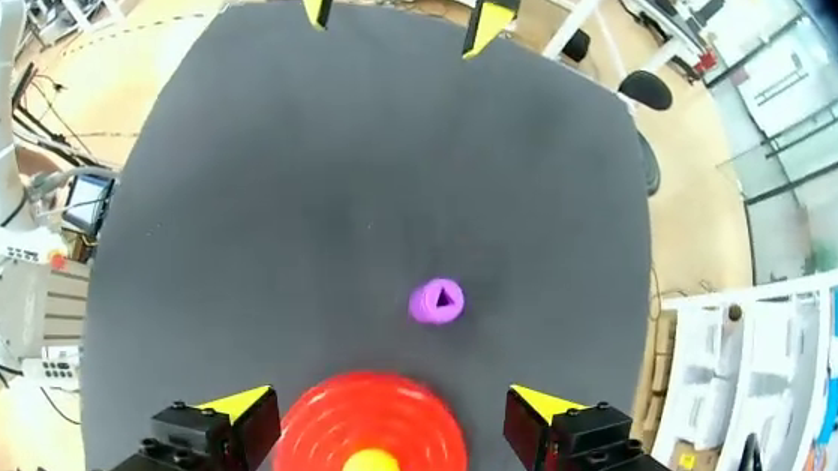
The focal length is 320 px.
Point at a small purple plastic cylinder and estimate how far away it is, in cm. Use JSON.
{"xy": [436, 302], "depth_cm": 22.7}
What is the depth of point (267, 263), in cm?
26.4
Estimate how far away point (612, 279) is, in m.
0.302
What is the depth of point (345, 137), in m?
0.288
